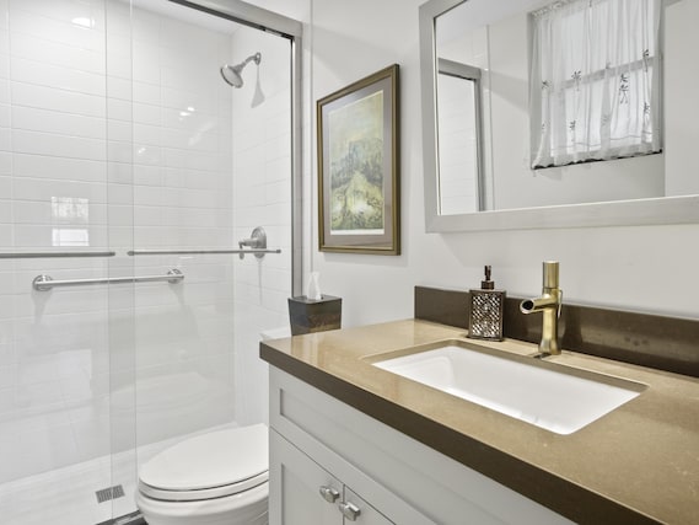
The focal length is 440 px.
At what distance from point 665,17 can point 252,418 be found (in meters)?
2.00

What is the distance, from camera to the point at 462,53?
1.24 m

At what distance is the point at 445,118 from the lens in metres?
1.29

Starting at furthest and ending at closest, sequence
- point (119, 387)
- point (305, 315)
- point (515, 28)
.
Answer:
point (119, 387), point (305, 315), point (515, 28)

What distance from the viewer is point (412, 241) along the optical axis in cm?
144

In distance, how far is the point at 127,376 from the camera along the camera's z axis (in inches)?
72.4

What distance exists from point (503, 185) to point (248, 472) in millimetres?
1127

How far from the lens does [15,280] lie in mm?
1780

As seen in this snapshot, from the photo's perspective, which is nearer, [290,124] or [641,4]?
[641,4]

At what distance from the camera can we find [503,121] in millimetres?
1144

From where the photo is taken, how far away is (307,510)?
3.00ft

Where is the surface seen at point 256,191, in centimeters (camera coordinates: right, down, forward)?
(-43, -33, 206)

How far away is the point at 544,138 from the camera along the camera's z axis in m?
1.06

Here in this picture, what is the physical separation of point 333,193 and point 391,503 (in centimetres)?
129

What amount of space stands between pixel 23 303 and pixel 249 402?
1.03 metres

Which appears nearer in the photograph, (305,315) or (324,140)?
(305,315)

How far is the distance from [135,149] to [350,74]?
92cm

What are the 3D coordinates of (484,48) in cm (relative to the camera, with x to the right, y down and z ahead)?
(36, -57, 119)

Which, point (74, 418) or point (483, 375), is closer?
point (483, 375)

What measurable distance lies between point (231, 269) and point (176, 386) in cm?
56

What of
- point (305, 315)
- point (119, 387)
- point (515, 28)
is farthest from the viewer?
point (119, 387)

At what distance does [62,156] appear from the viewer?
180 cm

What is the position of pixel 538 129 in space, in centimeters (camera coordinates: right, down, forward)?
(45, -32, 107)
